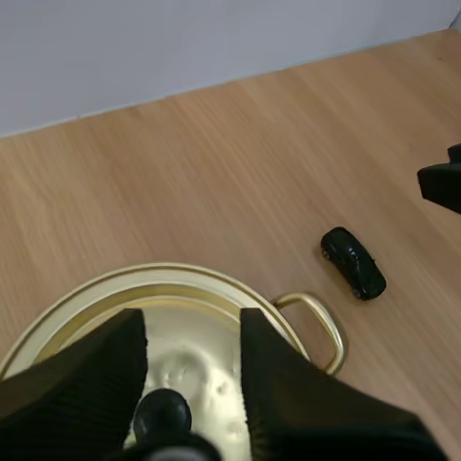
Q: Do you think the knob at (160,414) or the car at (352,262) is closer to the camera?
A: knob
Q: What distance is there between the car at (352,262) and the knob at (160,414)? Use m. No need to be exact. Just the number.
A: 0.21
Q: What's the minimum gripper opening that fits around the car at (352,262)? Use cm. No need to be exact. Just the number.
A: 3
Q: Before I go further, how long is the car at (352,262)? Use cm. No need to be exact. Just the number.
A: 7
